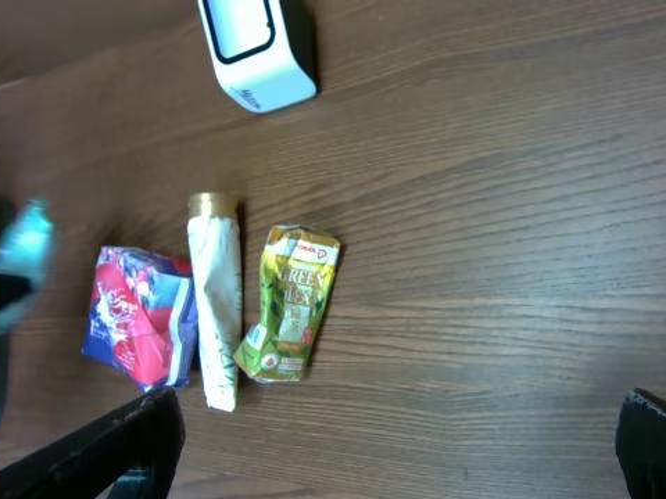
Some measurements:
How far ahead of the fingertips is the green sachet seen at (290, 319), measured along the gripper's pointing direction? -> 10.1 inches
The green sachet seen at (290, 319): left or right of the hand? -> left
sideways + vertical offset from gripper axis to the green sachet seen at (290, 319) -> left by 3.7 inches; down by 5.8 inches
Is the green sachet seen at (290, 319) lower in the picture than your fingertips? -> no
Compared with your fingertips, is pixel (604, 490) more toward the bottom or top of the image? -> bottom
